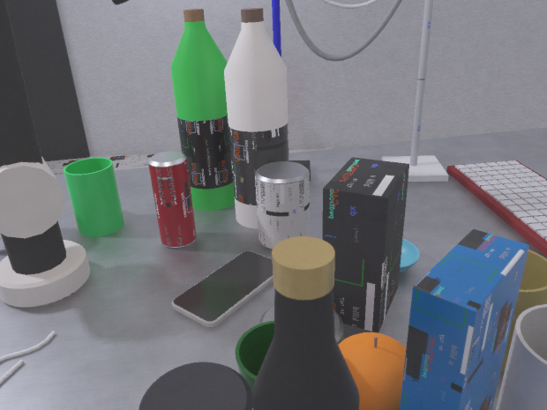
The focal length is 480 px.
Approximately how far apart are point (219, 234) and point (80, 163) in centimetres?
25.0

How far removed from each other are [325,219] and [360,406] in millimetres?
180

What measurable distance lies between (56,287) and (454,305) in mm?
476

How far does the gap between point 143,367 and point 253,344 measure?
14.9 centimetres

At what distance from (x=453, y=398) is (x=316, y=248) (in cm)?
14.3

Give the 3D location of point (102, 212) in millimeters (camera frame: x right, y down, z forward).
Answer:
(-262, 11, 714)

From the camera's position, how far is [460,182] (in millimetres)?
850

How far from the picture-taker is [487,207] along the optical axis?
76.7 centimetres

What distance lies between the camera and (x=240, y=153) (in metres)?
0.686

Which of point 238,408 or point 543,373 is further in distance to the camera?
point 543,373

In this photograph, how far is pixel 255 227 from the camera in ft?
2.398

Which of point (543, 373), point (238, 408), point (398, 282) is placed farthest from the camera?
point (398, 282)

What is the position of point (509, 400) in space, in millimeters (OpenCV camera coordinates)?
(181, 151, 377)

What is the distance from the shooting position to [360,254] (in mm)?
481

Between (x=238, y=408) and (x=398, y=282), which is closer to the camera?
(x=238, y=408)

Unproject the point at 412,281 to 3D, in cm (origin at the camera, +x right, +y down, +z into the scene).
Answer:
(17.0, 9.4, 59.6)

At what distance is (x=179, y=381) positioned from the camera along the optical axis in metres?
0.315

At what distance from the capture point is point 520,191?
0.774 meters

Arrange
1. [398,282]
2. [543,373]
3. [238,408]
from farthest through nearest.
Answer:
[398,282], [543,373], [238,408]

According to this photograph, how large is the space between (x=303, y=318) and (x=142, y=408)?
0.461 feet

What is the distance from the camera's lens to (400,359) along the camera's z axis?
0.385m

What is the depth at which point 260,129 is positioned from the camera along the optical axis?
66.1cm
